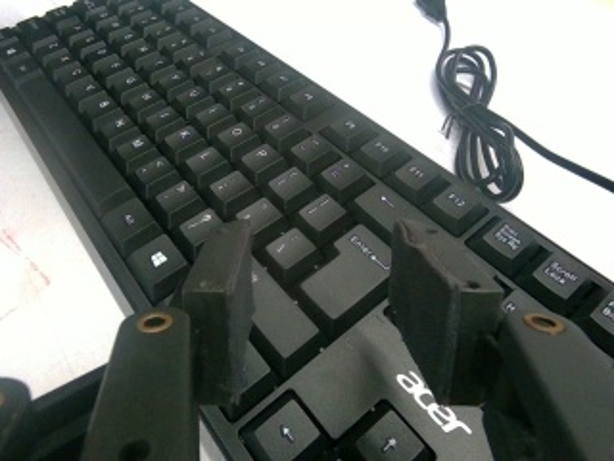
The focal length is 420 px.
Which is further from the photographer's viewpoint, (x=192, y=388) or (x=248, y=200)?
(x=248, y=200)

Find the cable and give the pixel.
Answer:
[480,123]

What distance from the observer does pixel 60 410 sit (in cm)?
6.1

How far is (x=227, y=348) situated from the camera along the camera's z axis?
0.075 meters

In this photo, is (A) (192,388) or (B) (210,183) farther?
(B) (210,183)

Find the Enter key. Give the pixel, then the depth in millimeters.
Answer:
(359, 275), 139 millimeters

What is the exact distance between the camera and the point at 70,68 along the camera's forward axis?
219 mm

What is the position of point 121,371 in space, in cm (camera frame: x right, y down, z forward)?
(-2.7, 2.1, 5.9)

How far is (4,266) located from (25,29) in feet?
0.555

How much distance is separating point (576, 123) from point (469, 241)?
125mm

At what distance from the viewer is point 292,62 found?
0.255m

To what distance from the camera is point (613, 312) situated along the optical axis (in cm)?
13.1

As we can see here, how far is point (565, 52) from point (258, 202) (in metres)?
0.231

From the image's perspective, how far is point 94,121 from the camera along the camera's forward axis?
0.191m

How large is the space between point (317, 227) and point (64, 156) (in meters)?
0.120

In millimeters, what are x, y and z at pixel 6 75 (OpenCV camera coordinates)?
(-169, -87, 223)

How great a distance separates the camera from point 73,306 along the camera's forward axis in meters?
0.154

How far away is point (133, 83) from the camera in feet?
0.681

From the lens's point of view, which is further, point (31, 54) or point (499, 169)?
point (31, 54)
